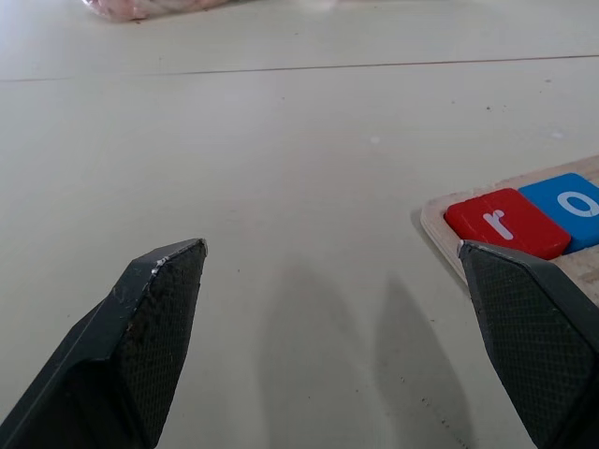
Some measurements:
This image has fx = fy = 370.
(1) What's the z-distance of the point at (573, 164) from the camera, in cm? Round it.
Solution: 17
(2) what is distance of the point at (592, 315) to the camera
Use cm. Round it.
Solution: 6
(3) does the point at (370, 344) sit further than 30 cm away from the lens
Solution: No.
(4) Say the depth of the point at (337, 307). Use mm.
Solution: 127
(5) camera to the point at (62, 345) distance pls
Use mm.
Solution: 59
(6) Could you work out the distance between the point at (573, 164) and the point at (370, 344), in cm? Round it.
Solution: 13
